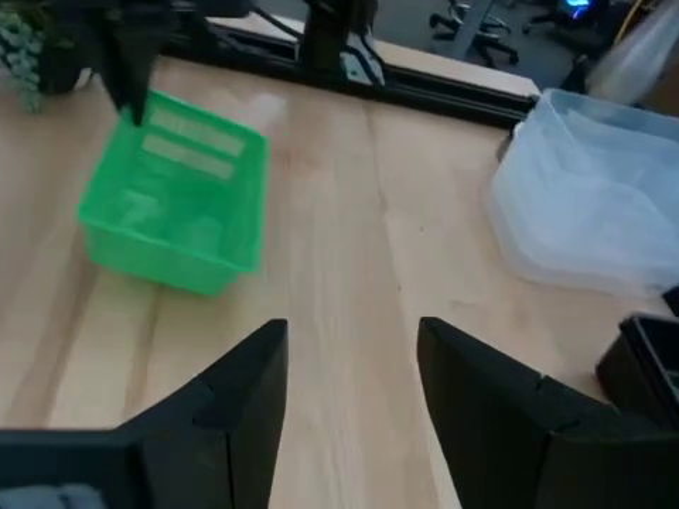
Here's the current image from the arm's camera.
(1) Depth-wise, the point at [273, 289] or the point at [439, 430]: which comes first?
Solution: The point at [439, 430].
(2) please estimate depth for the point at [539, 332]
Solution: About 0.403 meters.
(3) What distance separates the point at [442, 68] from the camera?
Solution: About 0.689 meters.
